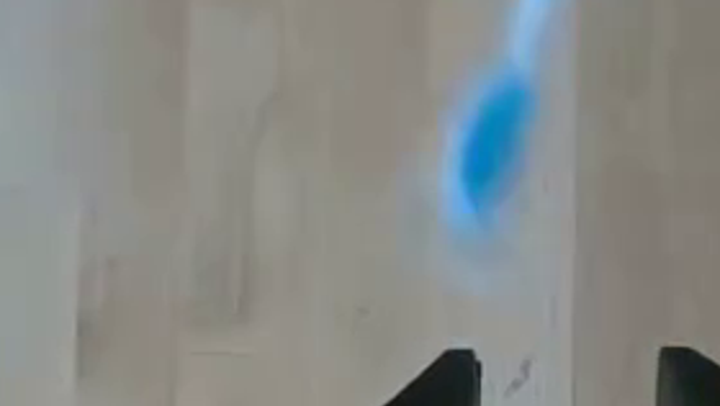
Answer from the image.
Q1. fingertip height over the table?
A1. roughly 12.0 cm

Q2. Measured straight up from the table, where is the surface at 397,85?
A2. roughly 0.0 cm

